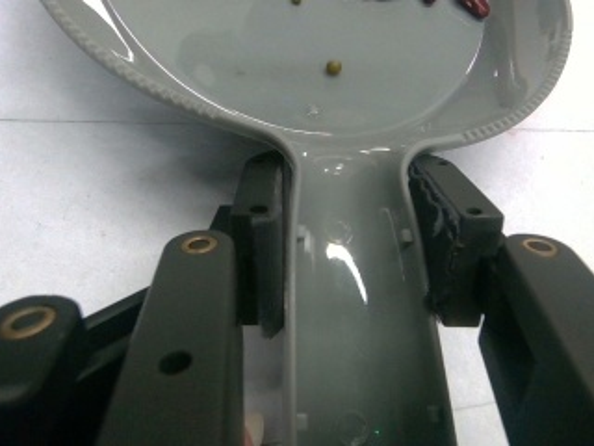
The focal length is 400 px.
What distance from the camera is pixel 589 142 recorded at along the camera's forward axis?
154mm

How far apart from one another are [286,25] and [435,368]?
124mm

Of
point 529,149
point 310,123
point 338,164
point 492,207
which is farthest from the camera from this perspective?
point 529,149

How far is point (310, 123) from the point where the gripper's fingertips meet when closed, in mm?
33

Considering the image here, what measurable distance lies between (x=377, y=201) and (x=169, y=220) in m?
0.059

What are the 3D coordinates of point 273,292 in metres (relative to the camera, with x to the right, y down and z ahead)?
(-0.005, 0.014, 0.081)

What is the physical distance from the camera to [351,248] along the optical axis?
9.1 cm

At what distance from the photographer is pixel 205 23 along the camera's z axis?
0.134 meters

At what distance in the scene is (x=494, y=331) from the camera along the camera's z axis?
7.4 centimetres

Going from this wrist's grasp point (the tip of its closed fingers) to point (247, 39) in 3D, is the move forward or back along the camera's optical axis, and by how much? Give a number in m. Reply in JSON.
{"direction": "forward", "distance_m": 0.028}

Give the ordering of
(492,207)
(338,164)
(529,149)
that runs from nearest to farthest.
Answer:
(492,207) → (338,164) → (529,149)

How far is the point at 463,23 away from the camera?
0.524ft

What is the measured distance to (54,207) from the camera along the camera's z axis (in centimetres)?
11.2

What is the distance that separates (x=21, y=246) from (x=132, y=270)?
0.092ft

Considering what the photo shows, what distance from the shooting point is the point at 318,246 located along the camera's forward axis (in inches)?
3.59

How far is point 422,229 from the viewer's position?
89mm

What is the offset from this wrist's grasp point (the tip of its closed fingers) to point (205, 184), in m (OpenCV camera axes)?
(-0.038, -0.007, 0.014)

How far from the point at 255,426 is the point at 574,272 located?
0.260ft

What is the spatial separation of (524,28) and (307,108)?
86mm

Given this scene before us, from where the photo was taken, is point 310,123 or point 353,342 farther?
point 310,123

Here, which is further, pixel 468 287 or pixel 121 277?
pixel 121 277

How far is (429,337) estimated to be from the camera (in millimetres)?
80

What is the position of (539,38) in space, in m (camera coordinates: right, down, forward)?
(0.082, -0.062, 0.131)

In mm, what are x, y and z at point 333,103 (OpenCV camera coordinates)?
(12, -39, 132)

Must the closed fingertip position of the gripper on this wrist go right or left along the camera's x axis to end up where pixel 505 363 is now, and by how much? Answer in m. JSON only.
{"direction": "right", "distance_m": 0.027}
